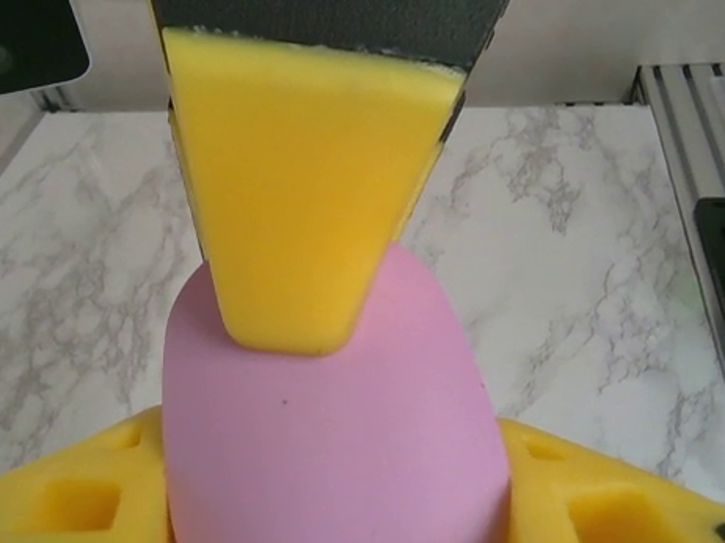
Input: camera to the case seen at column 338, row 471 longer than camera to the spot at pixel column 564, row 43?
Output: Nope
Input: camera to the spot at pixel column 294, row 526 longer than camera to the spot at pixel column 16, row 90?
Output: Nope
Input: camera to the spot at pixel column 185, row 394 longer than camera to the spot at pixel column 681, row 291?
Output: Nope
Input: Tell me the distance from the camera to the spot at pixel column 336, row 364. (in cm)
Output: 7.4cm
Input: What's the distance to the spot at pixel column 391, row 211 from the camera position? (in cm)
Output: 6.9cm
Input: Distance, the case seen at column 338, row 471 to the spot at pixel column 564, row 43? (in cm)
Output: 69.4cm
